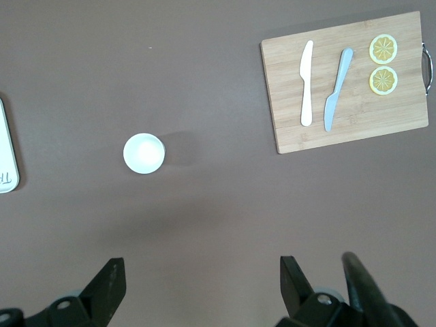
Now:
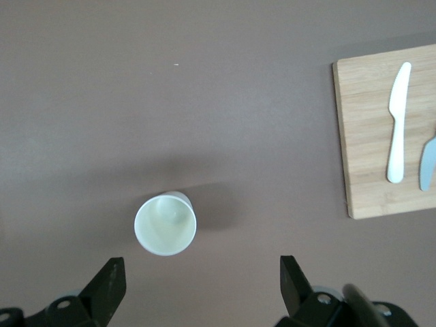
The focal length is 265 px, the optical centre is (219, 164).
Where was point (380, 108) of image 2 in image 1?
[293, 73]
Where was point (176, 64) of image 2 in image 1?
[150, 47]
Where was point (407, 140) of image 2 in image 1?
[313, 96]
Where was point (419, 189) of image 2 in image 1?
[325, 130]
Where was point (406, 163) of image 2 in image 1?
[314, 112]
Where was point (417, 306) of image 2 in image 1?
[330, 217]
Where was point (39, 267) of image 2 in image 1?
[59, 196]
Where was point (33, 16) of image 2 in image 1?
[48, 16]
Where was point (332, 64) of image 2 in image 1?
[259, 43]
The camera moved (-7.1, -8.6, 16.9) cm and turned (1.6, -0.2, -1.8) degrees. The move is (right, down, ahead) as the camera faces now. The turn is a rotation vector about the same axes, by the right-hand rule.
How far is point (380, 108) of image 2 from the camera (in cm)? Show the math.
In image 1: (293, 73)
Lens distortion: small
Corrected for the turn = (293, 73) rotated by (-1.6, 0.2, 1.8) degrees = (296, 83)
Parallax in x = 296 - 380 = -84 px
Pixels from centre = 296 - 219 = 77 px
Depth = (focal length · move right - pixels from centre · move ahead) / parallax = (265 · (-7.1) - 77 · 16.9) / (-84) = (-1881.5 - 1301.3) / (-84) = -3182.8 / (-84) = 37.9 cm
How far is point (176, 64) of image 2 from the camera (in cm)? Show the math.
In image 1: (150, 47)
Lens distortion: small
Corrected for the turn = (150, 47) rotated by (-1.6, 0.2, 1.8) degrees = (155, 54)
Parallax in x = 155 - 176 = -21 px
Pixels from centre = 155 - 219 = -64 px
Depth = (focal length · move right - pixels from centre · move ahead) / parallax = (265 · (-7.1) - (-64) · 16.9) / (-21) = (-1881.5 - (-1081.6)) / (-21) = -799.9 / (-21) = 38.1 cm
